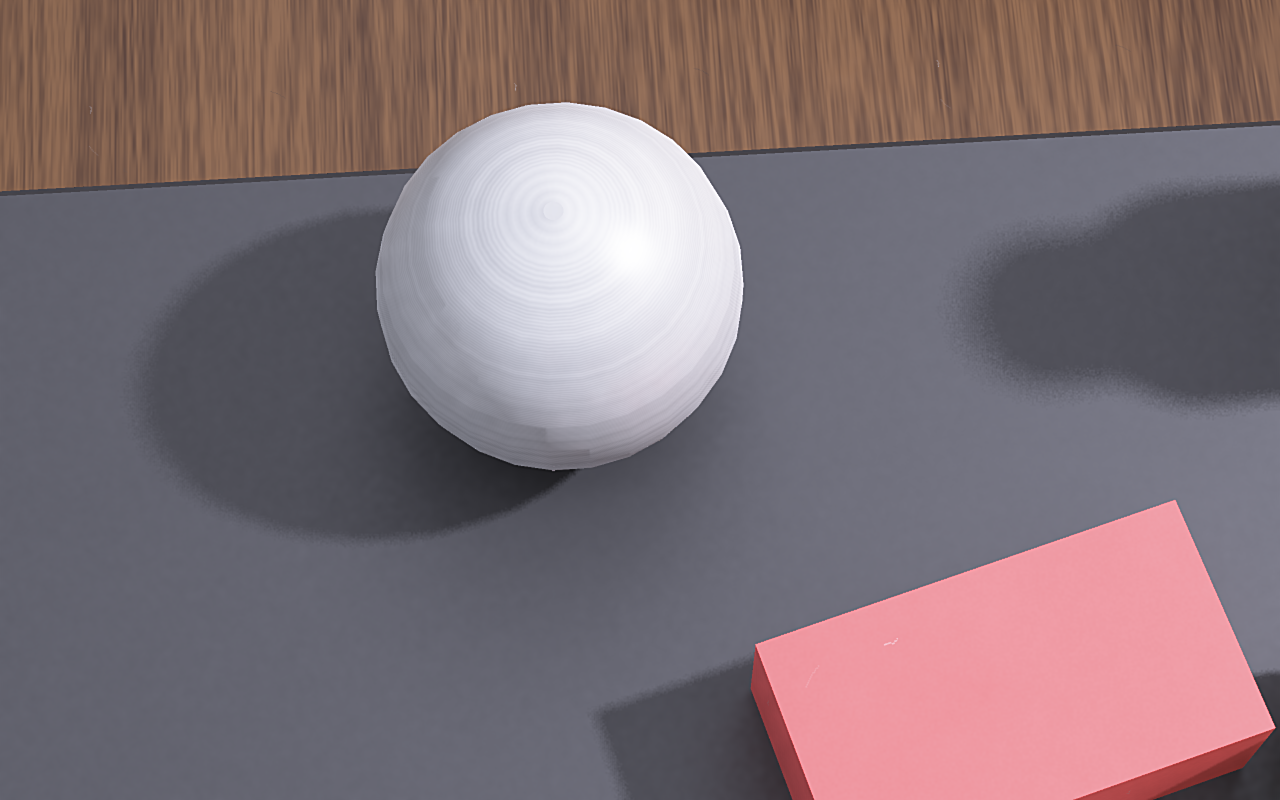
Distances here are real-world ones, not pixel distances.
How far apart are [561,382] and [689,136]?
1.018 meters

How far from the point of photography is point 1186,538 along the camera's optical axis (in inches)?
20.12

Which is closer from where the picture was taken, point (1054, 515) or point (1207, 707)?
point (1207, 707)

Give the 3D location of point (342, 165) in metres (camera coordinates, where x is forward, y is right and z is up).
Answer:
(1.501, -0.155, 0.122)

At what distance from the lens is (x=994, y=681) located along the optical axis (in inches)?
19.77

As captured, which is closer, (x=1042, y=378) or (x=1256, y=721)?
(x=1256, y=721)

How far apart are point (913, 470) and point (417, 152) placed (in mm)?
981

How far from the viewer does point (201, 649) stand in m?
0.536

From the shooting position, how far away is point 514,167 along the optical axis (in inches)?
19.65

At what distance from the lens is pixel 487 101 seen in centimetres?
151.4

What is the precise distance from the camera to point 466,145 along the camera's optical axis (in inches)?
20.03

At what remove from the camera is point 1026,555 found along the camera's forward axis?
1.674 ft

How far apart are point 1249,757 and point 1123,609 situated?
39 millimetres

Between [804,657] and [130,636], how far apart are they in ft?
0.420

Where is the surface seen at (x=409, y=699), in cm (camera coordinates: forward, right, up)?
(53.3, -4.3, -5.5)

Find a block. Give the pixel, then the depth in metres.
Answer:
(1022, 680), 0.502 metres

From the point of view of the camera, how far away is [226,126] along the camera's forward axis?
1510 mm
